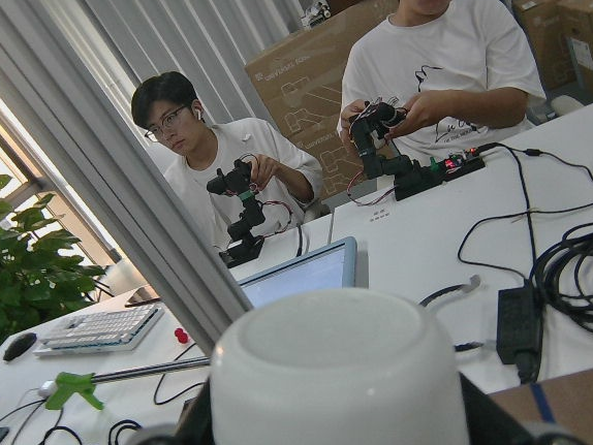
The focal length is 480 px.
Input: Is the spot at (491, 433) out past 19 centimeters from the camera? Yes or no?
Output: No
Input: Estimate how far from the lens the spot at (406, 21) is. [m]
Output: 1.359 meters
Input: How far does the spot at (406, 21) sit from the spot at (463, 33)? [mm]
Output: 162 millimeters
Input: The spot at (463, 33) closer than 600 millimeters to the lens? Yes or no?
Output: No
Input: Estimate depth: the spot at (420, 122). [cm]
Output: 124.9 centimeters
